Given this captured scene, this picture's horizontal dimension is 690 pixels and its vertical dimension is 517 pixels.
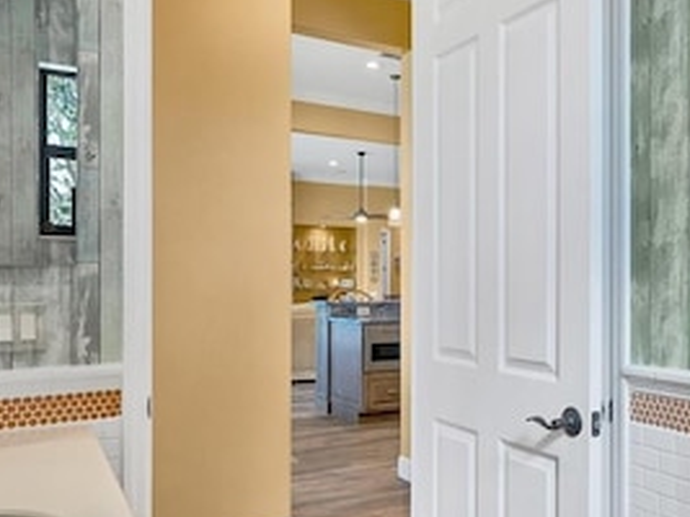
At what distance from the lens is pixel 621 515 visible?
1.58m

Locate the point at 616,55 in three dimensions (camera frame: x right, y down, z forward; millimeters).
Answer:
(661, -494, 1652)

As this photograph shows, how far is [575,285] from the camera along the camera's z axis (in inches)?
60.0

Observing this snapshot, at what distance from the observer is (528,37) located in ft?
5.59

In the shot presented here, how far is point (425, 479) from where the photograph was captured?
2.15 m

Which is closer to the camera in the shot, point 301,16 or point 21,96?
point 21,96

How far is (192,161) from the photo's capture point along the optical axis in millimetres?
3272

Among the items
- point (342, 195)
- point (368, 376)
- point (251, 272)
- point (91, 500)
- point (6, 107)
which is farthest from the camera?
point (342, 195)

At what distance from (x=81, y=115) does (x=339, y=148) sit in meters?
7.38

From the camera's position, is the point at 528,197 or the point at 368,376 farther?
the point at 368,376

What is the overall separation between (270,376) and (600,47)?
2.28 m

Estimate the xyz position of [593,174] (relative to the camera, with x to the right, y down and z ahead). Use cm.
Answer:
(55, -19, 149)

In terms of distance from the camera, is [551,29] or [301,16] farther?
[301,16]

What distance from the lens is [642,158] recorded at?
1588 millimetres

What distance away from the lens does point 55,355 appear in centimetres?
195

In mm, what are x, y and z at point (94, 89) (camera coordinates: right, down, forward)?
(-590, -416, 2003)

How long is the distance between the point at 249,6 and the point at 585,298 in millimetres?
2377

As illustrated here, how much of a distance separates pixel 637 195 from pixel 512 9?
0.56 m

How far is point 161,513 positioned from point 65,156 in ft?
5.71

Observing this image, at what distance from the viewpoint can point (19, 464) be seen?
5.21ft

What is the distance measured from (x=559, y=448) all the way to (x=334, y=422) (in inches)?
190

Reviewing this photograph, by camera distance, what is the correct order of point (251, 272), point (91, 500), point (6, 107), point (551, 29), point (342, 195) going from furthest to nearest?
1. point (342, 195)
2. point (251, 272)
3. point (6, 107)
4. point (551, 29)
5. point (91, 500)

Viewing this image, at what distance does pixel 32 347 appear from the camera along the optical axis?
6.36ft
